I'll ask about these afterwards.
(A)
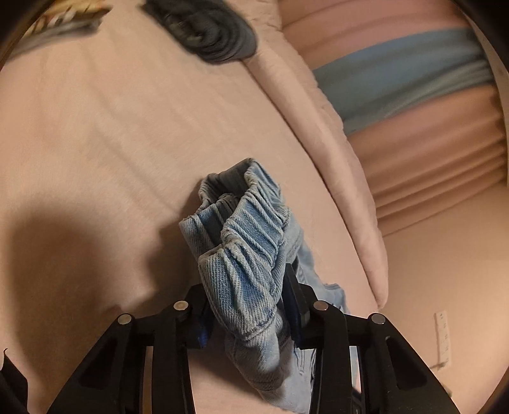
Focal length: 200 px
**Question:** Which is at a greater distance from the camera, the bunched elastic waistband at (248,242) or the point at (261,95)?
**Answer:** The more distant is the point at (261,95).

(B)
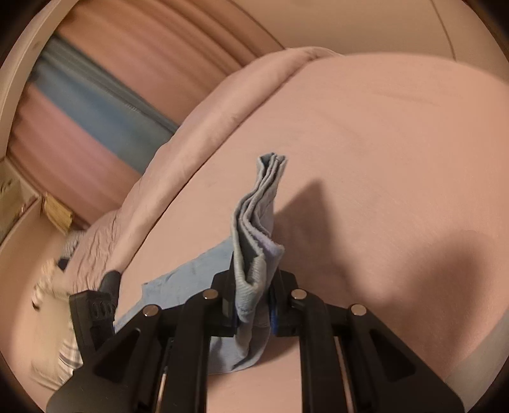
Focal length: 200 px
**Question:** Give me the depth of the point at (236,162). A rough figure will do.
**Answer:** Approximately 17 inches.

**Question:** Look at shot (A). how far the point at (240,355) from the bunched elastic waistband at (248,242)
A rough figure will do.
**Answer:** Around 2 inches.

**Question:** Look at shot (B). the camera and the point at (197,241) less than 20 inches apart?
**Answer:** Yep

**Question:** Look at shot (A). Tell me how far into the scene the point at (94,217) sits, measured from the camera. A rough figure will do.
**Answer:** 3 inches from the camera.

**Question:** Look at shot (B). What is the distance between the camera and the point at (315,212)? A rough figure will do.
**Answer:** Roughly 8 inches.

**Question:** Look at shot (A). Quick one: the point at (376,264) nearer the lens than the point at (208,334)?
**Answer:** Nope

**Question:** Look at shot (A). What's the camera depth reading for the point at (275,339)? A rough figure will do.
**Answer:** Roughly 3 inches from the viewpoint.

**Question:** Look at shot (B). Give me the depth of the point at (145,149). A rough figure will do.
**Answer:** 48 inches from the camera.

